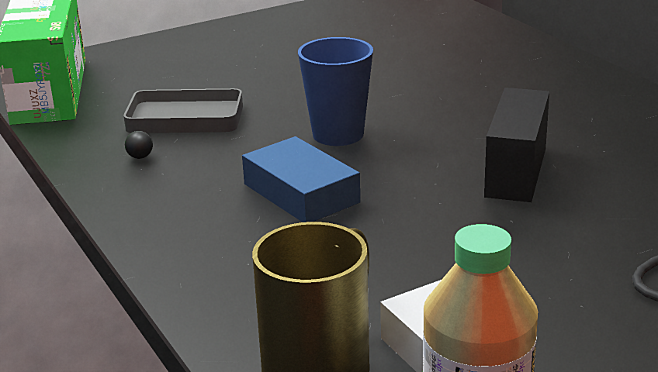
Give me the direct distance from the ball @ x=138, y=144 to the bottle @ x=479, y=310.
Approx. 20.1 inches
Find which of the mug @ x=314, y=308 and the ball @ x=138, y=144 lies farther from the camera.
The ball
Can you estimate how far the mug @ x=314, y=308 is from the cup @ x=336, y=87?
Approx. 14.6 inches
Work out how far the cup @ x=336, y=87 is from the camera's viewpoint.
Approx. 39.6 inches
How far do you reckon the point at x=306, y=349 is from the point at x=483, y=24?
Approx. 28.4 inches
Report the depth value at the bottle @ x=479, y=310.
Approx. 23.2 inches
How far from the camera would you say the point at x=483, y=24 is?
Approx. 51.9 inches
